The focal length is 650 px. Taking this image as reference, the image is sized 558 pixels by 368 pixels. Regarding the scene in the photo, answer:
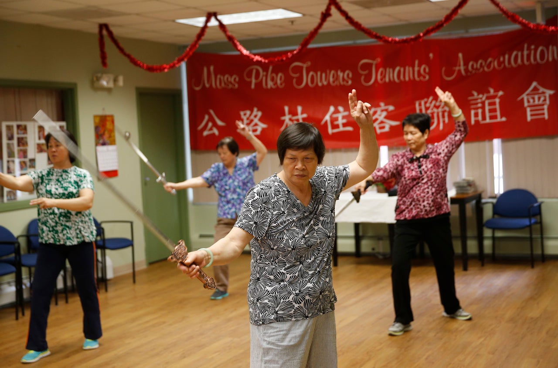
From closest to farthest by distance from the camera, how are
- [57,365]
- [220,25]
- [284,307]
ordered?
[284,307], [57,365], [220,25]

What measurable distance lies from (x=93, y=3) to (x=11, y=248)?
229cm

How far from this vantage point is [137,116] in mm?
7824

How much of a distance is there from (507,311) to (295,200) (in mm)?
3357

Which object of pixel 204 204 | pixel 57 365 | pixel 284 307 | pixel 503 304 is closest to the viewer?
pixel 284 307

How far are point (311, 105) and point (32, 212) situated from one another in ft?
11.3

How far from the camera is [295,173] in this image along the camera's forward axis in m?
2.37

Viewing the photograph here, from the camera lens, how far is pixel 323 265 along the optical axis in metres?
2.42

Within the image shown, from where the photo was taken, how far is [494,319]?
16.1ft

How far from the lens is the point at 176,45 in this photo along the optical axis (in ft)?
27.9

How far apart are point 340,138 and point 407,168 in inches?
129

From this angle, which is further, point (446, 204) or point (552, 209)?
point (552, 209)

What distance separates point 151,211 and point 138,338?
3.37 metres

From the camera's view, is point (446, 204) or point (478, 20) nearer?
point (446, 204)

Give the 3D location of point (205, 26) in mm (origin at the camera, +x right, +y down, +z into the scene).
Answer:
(-717, -1527, 6332)

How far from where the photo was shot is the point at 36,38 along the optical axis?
256 inches

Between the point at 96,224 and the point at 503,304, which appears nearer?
the point at 503,304

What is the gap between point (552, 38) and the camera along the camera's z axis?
6.77 metres

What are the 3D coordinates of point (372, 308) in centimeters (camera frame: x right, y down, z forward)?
(78, 104, 544)

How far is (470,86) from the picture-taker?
722cm

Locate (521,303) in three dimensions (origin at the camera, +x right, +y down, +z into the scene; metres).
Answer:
(1.97, 0.98, 5.32)

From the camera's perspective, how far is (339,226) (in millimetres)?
8023

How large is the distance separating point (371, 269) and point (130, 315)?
2.76 meters
